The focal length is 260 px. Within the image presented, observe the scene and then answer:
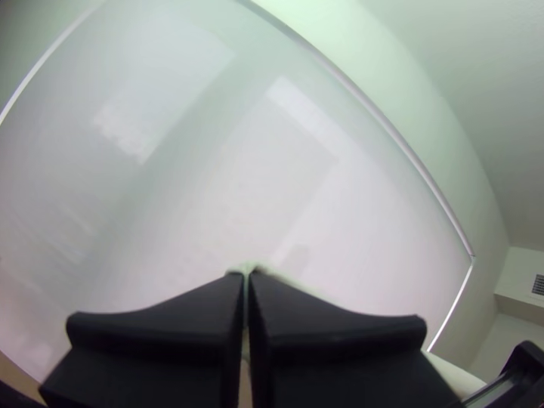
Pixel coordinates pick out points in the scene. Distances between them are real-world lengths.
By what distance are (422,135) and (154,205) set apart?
0.65 meters

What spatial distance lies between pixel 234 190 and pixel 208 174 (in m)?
0.05

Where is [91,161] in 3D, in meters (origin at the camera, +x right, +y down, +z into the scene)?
(-0.308, -0.076, 0.366)

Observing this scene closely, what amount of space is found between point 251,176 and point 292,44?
0.30 m

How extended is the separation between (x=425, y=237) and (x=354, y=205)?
0.26 m

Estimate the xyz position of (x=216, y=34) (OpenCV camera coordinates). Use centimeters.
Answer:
(-10.2, -34.0, 43.3)

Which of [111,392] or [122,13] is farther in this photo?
[122,13]

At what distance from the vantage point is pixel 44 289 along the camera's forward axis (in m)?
0.33

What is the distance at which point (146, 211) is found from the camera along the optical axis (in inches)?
15.70

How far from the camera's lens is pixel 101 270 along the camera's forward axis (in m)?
0.37

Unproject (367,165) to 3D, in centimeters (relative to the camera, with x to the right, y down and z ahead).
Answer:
(21.0, -8.5, 54.0)

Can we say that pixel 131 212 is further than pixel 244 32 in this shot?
No

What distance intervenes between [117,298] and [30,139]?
0.35m

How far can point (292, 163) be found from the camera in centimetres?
48.4

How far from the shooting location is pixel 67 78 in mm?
340

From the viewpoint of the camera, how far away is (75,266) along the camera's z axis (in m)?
0.36

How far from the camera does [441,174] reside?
0.62 m

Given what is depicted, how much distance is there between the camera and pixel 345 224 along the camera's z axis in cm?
52.3

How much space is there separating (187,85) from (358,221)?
1.422 ft

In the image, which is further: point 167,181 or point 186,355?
point 167,181

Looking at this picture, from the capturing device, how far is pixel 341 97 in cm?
51.9
